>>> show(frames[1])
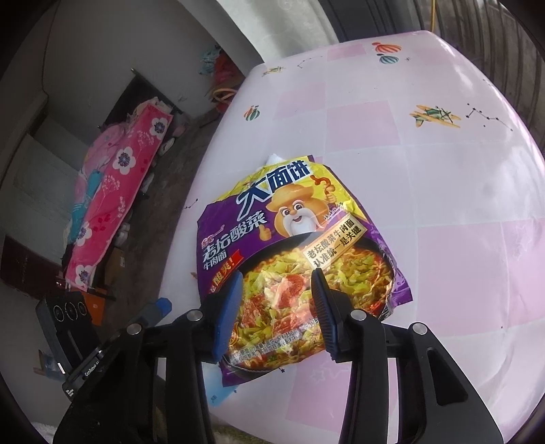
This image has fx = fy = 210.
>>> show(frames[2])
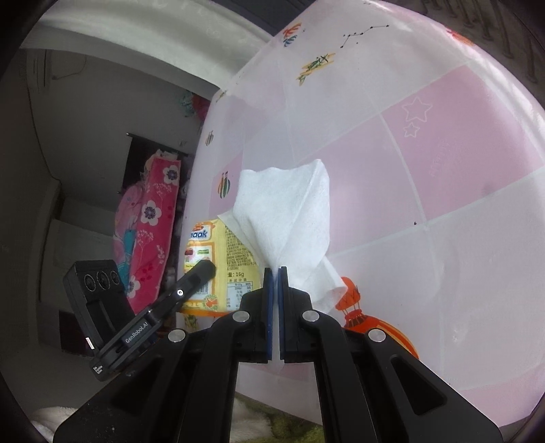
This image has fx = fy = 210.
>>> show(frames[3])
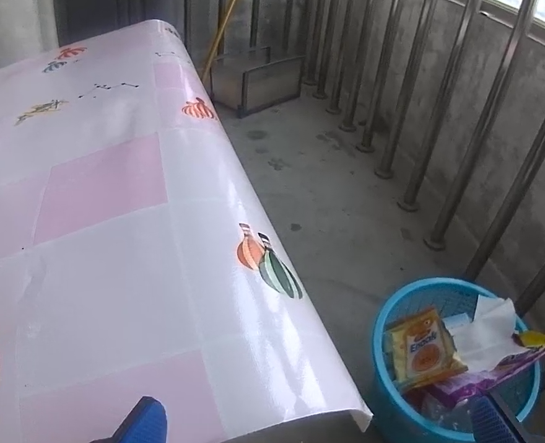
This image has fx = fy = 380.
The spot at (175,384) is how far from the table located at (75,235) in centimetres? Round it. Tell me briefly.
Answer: About 12 centimetres.
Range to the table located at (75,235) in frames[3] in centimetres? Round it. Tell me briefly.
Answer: Around 22 centimetres.
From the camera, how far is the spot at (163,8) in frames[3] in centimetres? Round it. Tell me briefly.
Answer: Somewhere near 95 centimetres.
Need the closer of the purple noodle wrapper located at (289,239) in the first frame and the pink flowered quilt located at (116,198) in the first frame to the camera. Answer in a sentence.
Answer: The purple noodle wrapper is nearer.
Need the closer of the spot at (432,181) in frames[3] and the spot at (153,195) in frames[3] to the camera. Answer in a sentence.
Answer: The spot at (153,195) in frames[3] is closer.
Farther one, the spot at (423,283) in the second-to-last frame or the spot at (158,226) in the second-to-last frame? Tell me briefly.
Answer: Looks like the spot at (158,226) in the second-to-last frame.
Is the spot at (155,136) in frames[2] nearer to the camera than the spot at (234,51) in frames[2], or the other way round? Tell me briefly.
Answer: The spot at (234,51) in frames[2], it seems.
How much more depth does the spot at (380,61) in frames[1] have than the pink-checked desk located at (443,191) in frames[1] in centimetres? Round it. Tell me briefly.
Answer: 12 centimetres more distance.
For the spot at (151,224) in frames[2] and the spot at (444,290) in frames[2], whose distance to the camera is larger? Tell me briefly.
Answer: Looks like the spot at (151,224) in frames[2].
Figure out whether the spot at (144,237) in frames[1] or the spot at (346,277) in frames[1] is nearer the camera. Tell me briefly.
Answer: the spot at (346,277) in frames[1]
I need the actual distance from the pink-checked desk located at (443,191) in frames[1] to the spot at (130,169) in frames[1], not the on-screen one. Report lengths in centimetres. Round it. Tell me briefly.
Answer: 198 centimetres
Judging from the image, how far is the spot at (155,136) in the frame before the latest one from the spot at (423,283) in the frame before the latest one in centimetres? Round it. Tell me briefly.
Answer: About 259 centimetres, straight-line.
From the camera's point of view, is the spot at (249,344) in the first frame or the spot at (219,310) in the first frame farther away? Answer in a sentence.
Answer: The spot at (249,344) in the first frame is farther.
